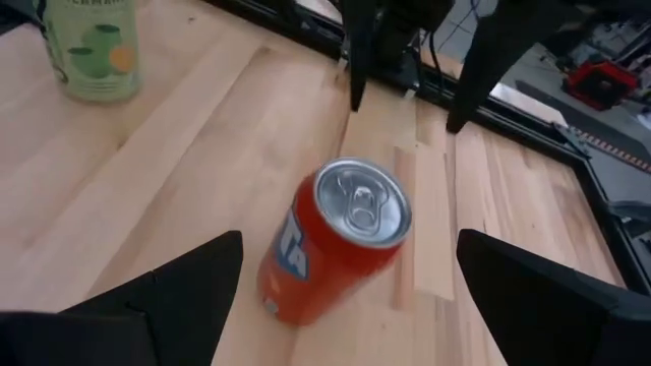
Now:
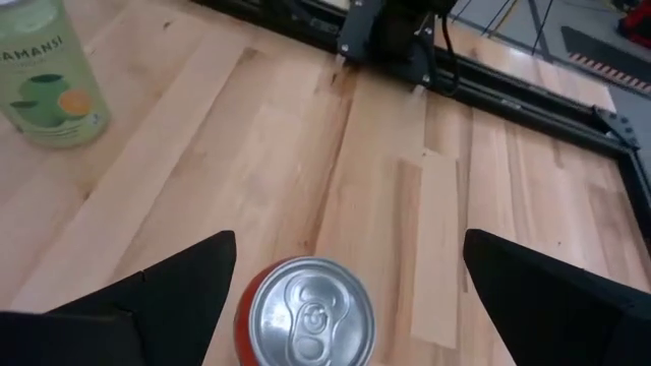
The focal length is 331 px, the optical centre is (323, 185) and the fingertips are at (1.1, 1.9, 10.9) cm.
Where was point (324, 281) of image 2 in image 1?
[367, 176]
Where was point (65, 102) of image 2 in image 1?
[115, 55]
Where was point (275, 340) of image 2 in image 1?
[335, 207]
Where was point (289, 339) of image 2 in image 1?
[346, 208]
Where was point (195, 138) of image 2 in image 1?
[217, 111]
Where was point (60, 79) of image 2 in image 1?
[118, 32]
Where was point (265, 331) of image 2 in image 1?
[328, 199]
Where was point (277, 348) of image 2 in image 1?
[337, 213]
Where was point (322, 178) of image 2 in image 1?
[331, 153]
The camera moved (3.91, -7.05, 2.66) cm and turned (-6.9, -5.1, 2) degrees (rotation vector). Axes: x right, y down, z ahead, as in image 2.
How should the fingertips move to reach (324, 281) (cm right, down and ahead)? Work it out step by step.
In image 1: (367, 176)
Lens distortion: small
With the camera's turn undone = (367, 176) rotated by (6.9, 5.1, -2) degrees = (397, 133)
Shift in y = 133 − 281 = -148 px
Pixels from centre = 133 − 185 = -52 px
Depth = (focal length × move down − pixels from centre × move ahead) ÷ shift = (331 × (-7.05) − (-52) × 2.66) ÷ (-148) = (-2333.55 − (-138.32)) ÷ (-148) = -2195.23 ÷ (-148) = 14.8 cm
Right of the camera = (x − centre x) × depth ÷ focal length = (324 − 323) × 14.8 ÷ 331 = 0.0 cm
Down from the camera = (y − centre y) × depth ÷ focal length = (281 − 185) × 14.8 ÷ 331 = 4.3 cm
Offset = (right, down, depth) − fingertips = (0.0, 4.3, 14.8) − (1.1, 1.9, 10.9) = (-1.1, 2.4, 3.9) cm
If I closed now, would that point be between the fingertips? no
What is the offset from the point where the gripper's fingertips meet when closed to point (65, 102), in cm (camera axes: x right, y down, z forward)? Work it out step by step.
In image 1: (115, 55)
Lens distortion: small
With the camera's turn undone = (115, 55) rotated by (6.9, 5.1, -2) degrees = (139, 22)
Shift in y = 22 − 102 = -80 px
Pixels from centre = 22 − 185 = -163 px
Depth = (focal length × move down − pixels from centre × move ahead) ÷ shift = (331 × (-7.05) − (-163) × 2.66) ÷ (-80) = (-2333.55 − (-433.58)) ÷ (-80) = -1899.97 ÷ (-80) = 23.7 cm
Right of the camera ≈ -18.7 cm
Down from the camera ≈ -6.1 cm
Offset = (right, down, depth) − fingertips = (-18.7, -6.1, 23.7) − (1.1, 1.9, 10.9) = (-19.8, -8.0, 12.8) cm
If I closed now, would that point be between the fingertips? no
